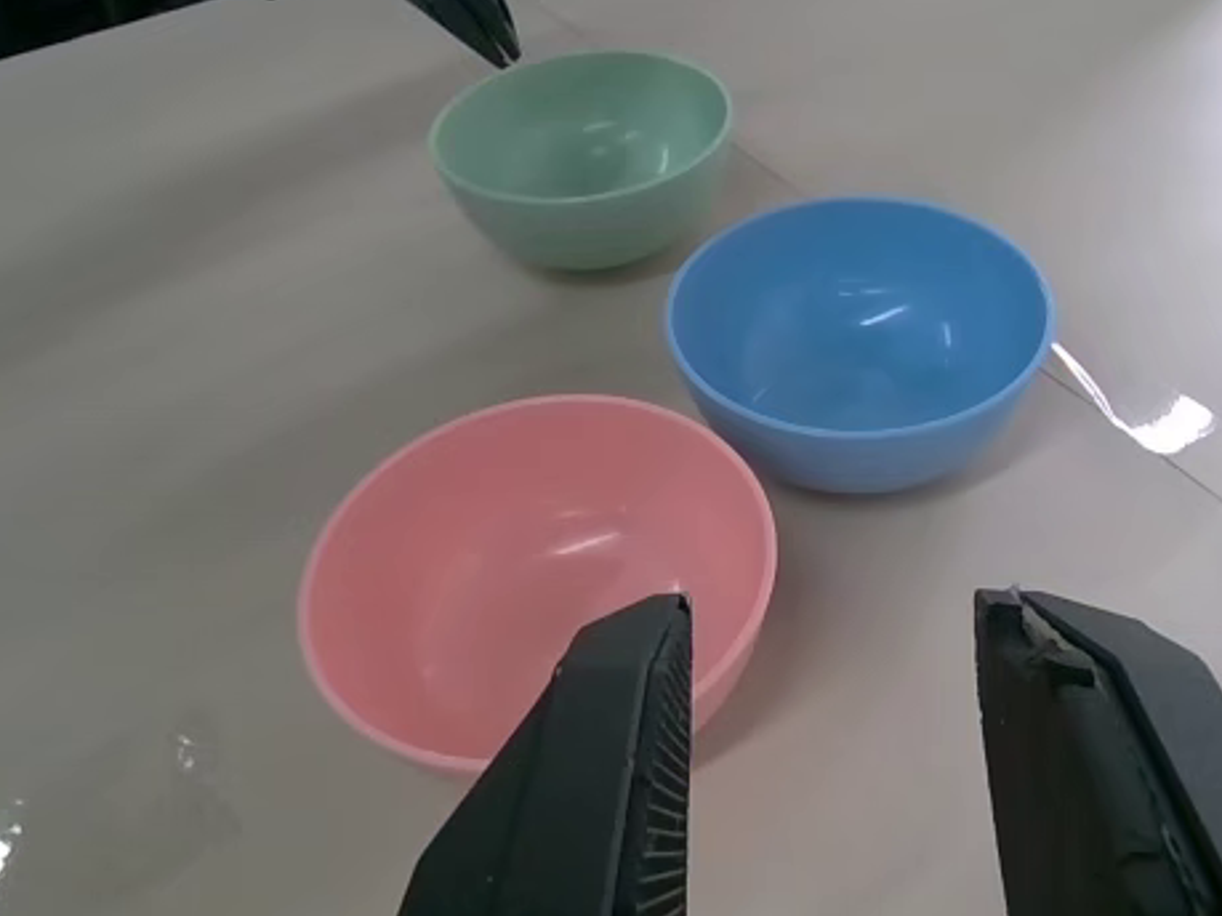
How wide should I open the fingers to get around the bowl?
~12.0 centimeters

How far into the scene is the bowl, counting from the camera?
~50.2 centimeters

